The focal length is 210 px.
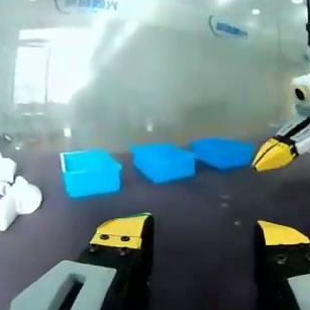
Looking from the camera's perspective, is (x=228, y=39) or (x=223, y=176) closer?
(x=223, y=176)

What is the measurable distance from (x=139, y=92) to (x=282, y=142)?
0.575m

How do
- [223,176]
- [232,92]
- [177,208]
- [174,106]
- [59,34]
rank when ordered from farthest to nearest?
[232,92] > [174,106] > [59,34] > [223,176] > [177,208]

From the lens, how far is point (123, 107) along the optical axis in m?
0.747

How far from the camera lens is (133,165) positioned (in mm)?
611

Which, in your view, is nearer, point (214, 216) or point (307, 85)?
point (307, 85)

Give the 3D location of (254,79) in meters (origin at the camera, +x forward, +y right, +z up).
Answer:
(0.952, 0.498, 0.384)

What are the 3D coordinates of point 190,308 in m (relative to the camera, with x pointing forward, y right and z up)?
(0.161, 0.022, -0.144)

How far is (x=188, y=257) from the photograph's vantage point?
0.236 m

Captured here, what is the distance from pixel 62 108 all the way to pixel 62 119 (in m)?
0.036

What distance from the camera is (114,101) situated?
0.729 m

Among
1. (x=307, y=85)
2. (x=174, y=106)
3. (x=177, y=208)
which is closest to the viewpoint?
(x=307, y=85)

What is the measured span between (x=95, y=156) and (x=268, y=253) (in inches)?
19.77

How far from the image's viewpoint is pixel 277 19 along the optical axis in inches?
36.27

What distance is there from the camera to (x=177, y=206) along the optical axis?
369 mm

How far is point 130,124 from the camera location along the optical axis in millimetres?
772

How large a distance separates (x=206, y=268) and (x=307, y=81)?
294 mm

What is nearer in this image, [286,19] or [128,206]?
[128,206]

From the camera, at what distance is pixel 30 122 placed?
0.633 metres

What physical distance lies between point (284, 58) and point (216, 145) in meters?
0.840

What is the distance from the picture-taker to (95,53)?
658 millimetres

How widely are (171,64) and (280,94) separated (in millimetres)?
727

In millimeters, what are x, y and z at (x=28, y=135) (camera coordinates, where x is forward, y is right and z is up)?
(640, -438, 48)
